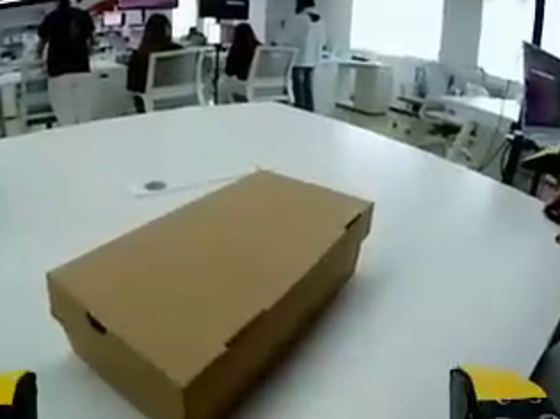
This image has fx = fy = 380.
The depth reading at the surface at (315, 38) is 3.58m.
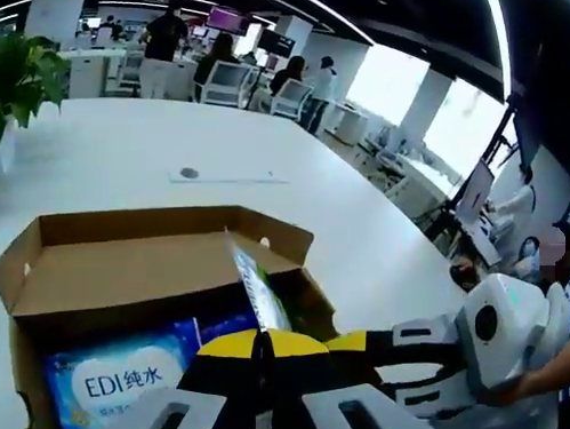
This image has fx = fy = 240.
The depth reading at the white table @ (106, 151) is 0.42m.
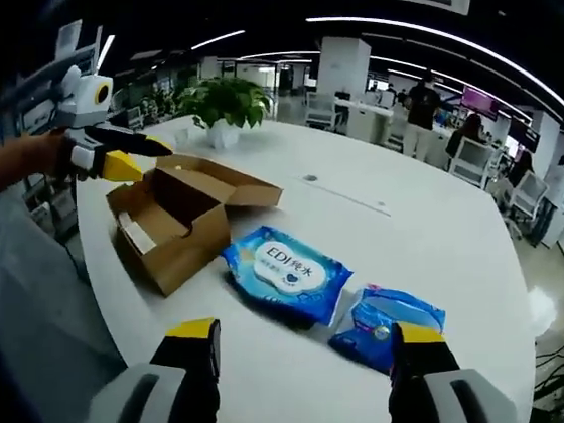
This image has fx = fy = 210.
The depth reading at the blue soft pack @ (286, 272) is 0.28m.
